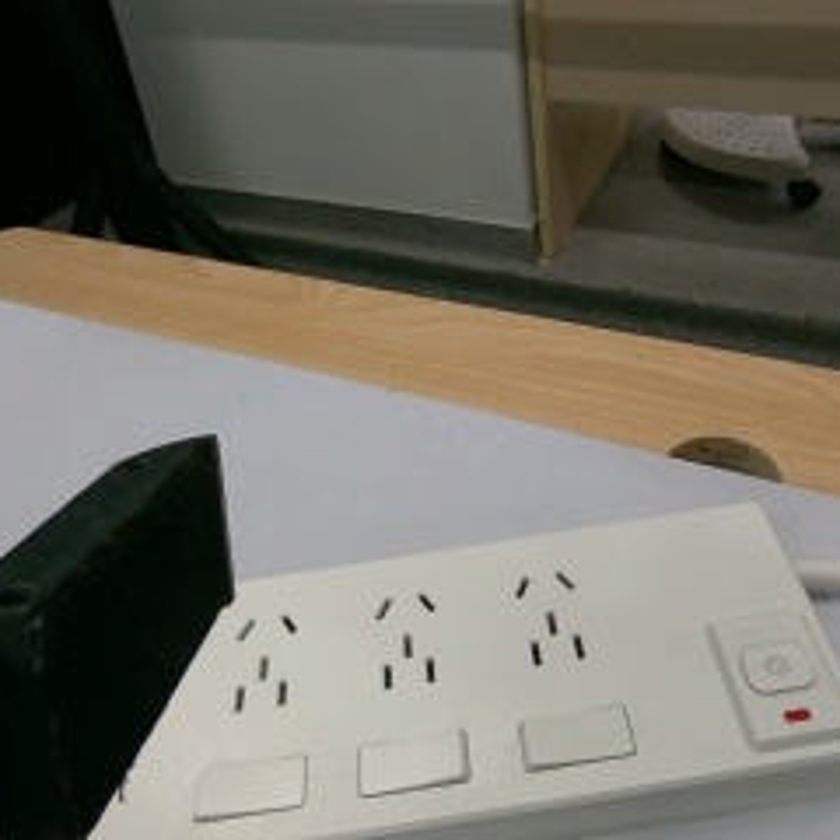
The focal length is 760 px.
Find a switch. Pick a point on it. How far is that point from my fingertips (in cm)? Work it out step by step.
Where the fingertips would meet: pixel (541, 464), depth ≈ 11.2 cm
Switch: pixel (582, 736), depth ≈ 20.3 cm
Forward = object depth − fingertip depth = 20.3 − 11.2 = 9.1 cm
Right of the fingertips ≈ 1.8 cm
Down from the fingertips ≈ 7.8 cm
Total distance = √(forward² + right² + down²) = √(9.1² + 1.8² + 7.8²) = 12.1 cm
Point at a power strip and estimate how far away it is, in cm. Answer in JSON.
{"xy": [561, 684], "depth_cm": 21.5}
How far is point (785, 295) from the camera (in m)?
1.412
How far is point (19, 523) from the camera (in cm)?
31.8
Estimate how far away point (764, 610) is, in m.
0.225
